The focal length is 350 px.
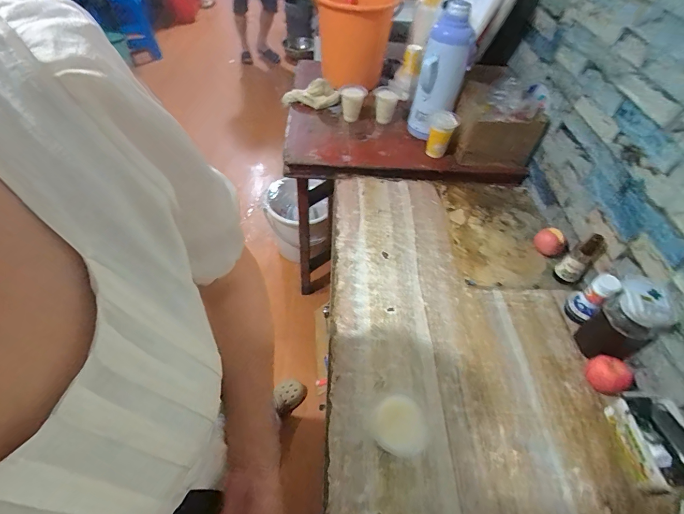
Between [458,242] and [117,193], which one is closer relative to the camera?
[117,193]

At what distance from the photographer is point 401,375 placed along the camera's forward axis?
2.115 ft

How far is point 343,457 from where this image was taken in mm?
567

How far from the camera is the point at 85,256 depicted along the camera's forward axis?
0.195m

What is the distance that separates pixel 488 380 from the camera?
656 mm

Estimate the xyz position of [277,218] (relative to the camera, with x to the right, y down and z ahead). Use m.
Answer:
(-0.278, -0.166, 1.510)

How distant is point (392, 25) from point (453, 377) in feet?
4.285

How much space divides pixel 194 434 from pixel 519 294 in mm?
739

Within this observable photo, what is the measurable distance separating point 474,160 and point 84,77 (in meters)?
1.026

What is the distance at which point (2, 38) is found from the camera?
167mm

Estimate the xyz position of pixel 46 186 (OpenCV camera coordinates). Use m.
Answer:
(-0.152, -0.036, 0.180)

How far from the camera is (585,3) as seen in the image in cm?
80.1

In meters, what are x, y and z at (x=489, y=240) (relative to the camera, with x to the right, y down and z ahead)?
(0.372, -0.042, 0.882)

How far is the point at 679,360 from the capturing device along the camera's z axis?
58.2 cm

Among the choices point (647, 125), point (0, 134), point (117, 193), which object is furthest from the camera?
point (647, 125)

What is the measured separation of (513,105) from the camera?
0.999m

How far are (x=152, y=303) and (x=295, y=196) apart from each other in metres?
1.323

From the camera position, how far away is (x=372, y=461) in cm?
56.4

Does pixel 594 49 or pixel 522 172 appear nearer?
pixel 594 49

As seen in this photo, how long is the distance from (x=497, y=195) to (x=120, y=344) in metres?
1.016

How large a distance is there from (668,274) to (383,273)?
510mm

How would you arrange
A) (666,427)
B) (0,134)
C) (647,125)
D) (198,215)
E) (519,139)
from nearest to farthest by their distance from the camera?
(0,134) < (198,215) < (666,427) < (647,125) < (519,139)

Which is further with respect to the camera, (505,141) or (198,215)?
(505,141)
